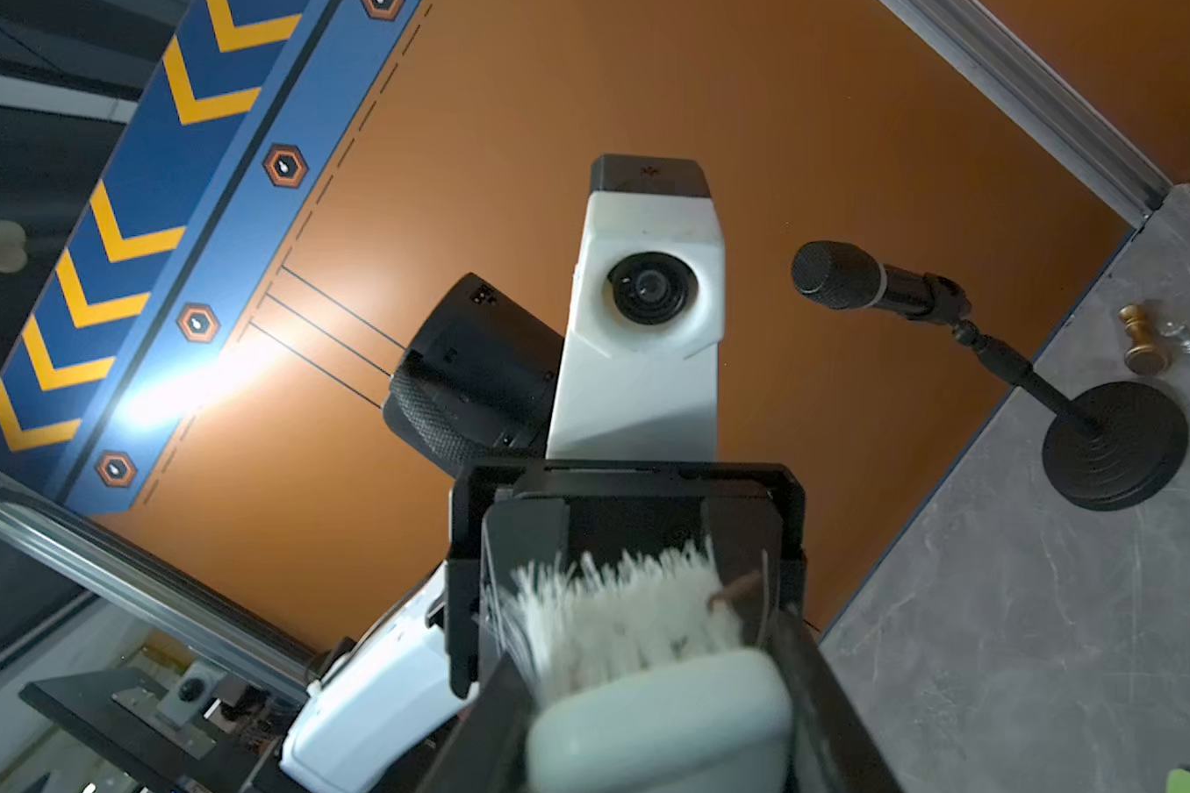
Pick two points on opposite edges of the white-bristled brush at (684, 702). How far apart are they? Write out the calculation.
Physical span ≈ 3.1 cm
Edges: (535, 719), (786, 692)
Span in the image = sqrt((786 - 535)^2 + (719 - 692)^2) = 252 px
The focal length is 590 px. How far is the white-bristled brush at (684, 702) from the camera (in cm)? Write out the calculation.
Depth = focal length * physical span / span in the image = 590 * 3.1 / 252 = 7.3 cm
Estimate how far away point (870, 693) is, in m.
0.60
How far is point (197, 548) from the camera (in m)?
0.70
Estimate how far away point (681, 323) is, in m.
0.14
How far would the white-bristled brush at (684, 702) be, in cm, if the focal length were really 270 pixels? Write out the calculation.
Depth = focal length * physical span / span in the image = 270 * 3.1 / 252 = 3.3 cm
